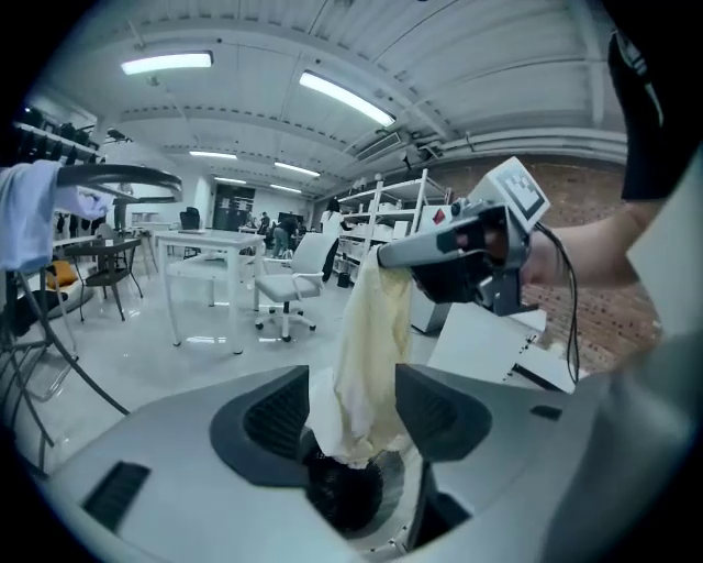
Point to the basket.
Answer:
[346, 495]

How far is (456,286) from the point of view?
0.524 feet

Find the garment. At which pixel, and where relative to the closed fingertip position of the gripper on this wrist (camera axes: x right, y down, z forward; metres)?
(367, 340), offset (0.004, -0.001, 0.035)

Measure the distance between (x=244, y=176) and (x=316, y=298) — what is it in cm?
538.7

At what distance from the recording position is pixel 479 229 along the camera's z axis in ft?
0.40

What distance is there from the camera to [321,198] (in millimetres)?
5010

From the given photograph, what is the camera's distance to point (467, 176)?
1.93 m

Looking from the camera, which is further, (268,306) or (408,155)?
(408,155)

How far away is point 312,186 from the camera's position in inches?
191.09

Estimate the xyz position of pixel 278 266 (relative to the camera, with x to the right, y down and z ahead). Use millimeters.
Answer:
(-1849, -396, 3796)

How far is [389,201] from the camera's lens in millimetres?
3102

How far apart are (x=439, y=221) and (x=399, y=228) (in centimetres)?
65.1

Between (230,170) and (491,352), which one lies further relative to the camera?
(230,170)

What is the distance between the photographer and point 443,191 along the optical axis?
2116 mm

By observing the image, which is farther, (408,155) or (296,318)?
(408,155)

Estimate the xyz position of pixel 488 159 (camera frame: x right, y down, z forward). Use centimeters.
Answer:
(188.1, -173.5, 162.0)

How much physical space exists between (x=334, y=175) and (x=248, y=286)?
14.162 feet

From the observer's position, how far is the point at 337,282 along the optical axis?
353.0 cm

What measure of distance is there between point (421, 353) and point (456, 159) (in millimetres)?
2893
